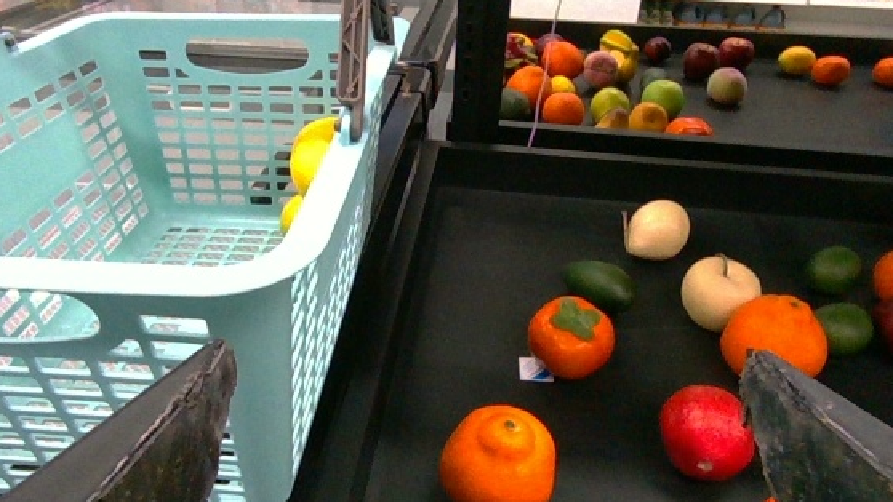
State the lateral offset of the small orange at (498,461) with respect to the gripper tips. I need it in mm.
42 mm to the right, approximately.
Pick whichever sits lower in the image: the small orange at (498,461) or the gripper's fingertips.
The small orange at (498,461) is lower in the image.
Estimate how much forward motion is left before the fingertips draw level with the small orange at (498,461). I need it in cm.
About 25.1 cm along the axis.
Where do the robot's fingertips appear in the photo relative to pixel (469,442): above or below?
In the photo, the robot's fingertips are above pixel (469,442).
